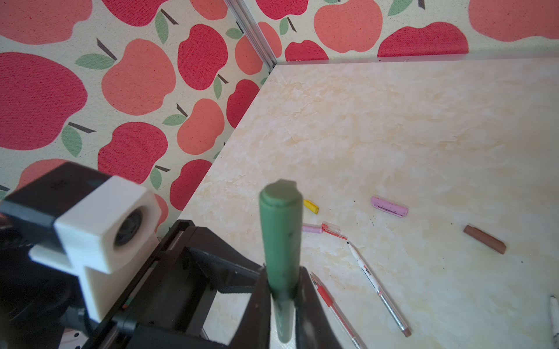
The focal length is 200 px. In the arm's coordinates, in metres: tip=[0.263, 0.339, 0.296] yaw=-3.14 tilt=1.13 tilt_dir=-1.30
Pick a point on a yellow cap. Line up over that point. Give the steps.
Yellow cap: at (309, 205)
Spot straight below the gripper: (370, 294)
Offset right in the picture ≈ -0.082 m
Offset up in the picture ≈ 0.151 m
Picture right, in the arm's axes = (cos(yaw), sin(yaw)) = (cos(-3.14), sin(-3.14)) = (-1.000, -0.002)
Picture up, in the arm's axes = (-sin(yaw), cos(yaw)) = (0.002, -1.000)
Move = offset right × picture right + offset up × picture up = -0.082 × (-1.000, -0.002) + 0.151 × (0.002, -1.000) = (0.082, -0.151) m
New position = tip + move = (0.263, 0.339) + (0.082, -0.151) = (0.345, 0.188) m
Distance to move = √(0.082² + (-0.151)²) = 0.172 m
Already lined up (within 0.02 m)? 0.172 ≥ 0.02, so no
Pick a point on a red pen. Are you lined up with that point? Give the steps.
Red pen: at (330, 303)
Spot straight below the gripper: (370, 294)
Offset right in the picture ≈ -0.062 m
Offset up in the picture ≈ -0.010 m
Picture right, in the arm's axes = (cos(yaw), sin(yaw)) = (cos(-3.14), sin(-3.14)) = (-1.000, -0.002)
Picture up, in the arm's axes = (-sin(yaw), cos(yaw)) = (0.002, -1.000)
Move = offset right × picture right + offset up × picture up = -0.062 × (-1.000, -0.002) + (-0.010) × (0.002, -1.000) = (0.062, 0.010) m
New position = tip + move = (0.263, 0.339) + (0.062, 0.010) = (0.325, 0.349) m
Distance to move = √(0.062² + 0.010²) = 0.063 m
Lined up (within 0.02 m)? 0.063 ≥ 0.02, so no
